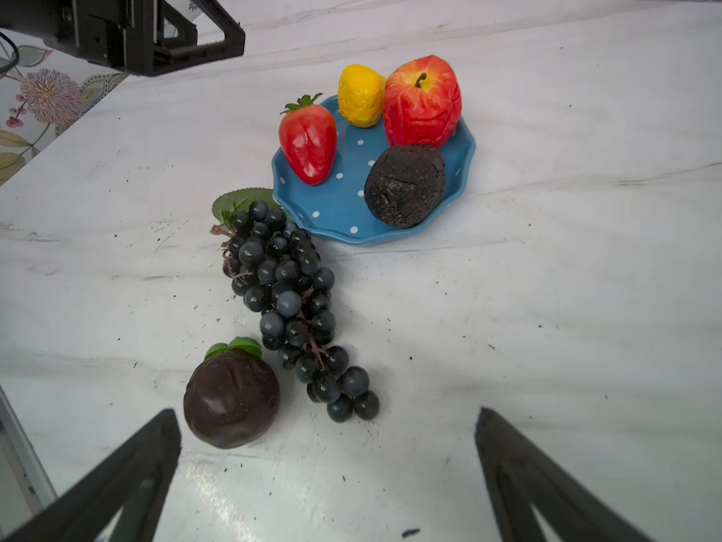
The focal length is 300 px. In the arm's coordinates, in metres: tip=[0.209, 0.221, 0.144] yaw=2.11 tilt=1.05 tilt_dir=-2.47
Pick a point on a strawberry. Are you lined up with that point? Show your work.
Strawberry: at (307, 127)
Where the gripper would land if it went straight down: (373, 452)
Error right in the picture ≈ -0.036 m
Error up in the picture ≈ 0.246 m
Picture right, in the arm's axes = (cos(yaw), sin(yaw)) = (cos(2.11), sin(2.11)) = (-0.513, 0.858)
Picture up, in the arm's axes = (-sin(yaw), cos(yaw)) = (-0.858, -0.513)
Move = error right · picture right + error up · picture up = -0.036 · (-0.513, 0.858) + 0.246 · (-0.858, -0.513) = (-0.193, -0.157) m
New position = tip + move = (0.209, 0.221) + (-0.193, -0.157) = (0.016, 0.064) m
Distance to move = √((-0.193)² + (-0.157)²) = 0.249 m
Lined up (within 0.02 m)? 0.249 ≥ 0.02, so no
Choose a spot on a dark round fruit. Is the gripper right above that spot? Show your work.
Dark round fruit: at (365, 405)
Where the gripper would land if it went straight down: (373, 452)
Error right in the picture ≈ -0.002 m
Error up in the picture ≈ 0.024 m
Picture right, in the arm's axes = (cos(yaw), sin(yaw)) = (cos(2.11), sin(2.11)) = (-0.513, 0.858)
Picture up, in the arm's axes = (-sin(yaw), cos(yaw)) = (-0.858, -0.513)
Move = error right · picture right + error up · picture up = -0.002 · (-0.513, 0.858) + 0.024 · (-0.858, -0.513) = (-0.020, -0.014) m
New position = tip + move = (0.209, 0.221) + (-0.020, -0.014) = (0.189, 0.207) m
Distance to move = √((-0.020)² + (-0.014)²) = 0.024 m
Lined up (within 0.02 m)? 0.024 ≥ 0.02, so no
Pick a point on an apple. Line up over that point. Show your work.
Apple: at (422, 89)
Where the gripper would land if it went straight down: (373, 452)
Error right in the picture ≈ 0.069 m
Error up in the picture ≈ 0.237 m
Picture right, in the arm's axes = (cos(yaw), sin(yaw)) = (cos(2.11), sin(2.11)) = (-0.513, 0.858)
Picture up, in the arm's axes = (-sin(yaw), cos(yaw)) = (-0.858, -0.513)
Move = error right · picture right + error up · picture up = 0.069 · (-0.513, 0.858) + 0.237 · (-0.858, -0.513) = (-0.239, -0.062) m
New position = tip + move = (0.209, 0.221) + (-0.239, -0.062) = (-0.030, 0.159) m
Distance to move = √((-0.239)² + (-0.062)²) = 0.247 m
Already lined up (within 0.02 m)? 0.247 ≥ 0.02, so no
